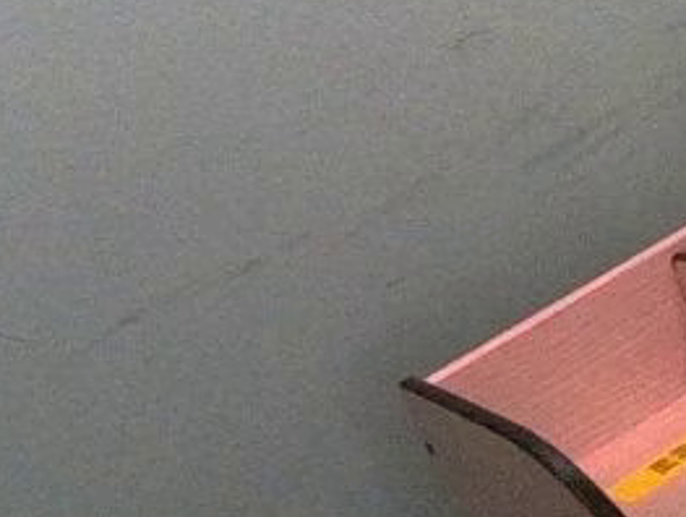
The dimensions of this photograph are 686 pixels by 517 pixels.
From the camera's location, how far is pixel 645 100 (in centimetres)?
43.7

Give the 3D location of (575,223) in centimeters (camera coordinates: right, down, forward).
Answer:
(9.9, -1.5, 44.0)

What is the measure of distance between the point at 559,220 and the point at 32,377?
0.728 ft

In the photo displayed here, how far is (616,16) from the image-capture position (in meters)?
0.422

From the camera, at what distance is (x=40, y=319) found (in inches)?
14.66

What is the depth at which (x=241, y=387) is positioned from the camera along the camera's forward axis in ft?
1.330

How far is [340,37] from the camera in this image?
1.261 ft

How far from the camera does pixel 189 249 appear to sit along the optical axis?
385mm

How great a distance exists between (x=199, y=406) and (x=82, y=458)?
48 mm

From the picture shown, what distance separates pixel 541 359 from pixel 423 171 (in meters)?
0.090

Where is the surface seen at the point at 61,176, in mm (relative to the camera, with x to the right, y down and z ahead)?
(-99, -29, 362)

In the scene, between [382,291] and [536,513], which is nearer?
[536,513]

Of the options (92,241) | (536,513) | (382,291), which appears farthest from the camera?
(382,291)

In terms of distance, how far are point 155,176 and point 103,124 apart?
2.7cm

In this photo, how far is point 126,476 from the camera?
1.308 feet

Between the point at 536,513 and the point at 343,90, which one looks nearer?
the point at 536,513

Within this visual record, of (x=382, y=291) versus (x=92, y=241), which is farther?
(x=382, y=291)

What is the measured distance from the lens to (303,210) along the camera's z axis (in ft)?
1.300

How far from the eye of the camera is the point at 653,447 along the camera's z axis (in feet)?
1.203

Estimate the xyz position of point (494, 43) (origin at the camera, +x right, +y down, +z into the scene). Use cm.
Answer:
(6.0, -8.5, 40.6)

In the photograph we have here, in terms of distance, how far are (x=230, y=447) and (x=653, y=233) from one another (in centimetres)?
20.6

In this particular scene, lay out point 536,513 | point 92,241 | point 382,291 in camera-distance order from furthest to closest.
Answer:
point 382,291, point 92,241, point 536,513

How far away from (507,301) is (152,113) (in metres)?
0.170
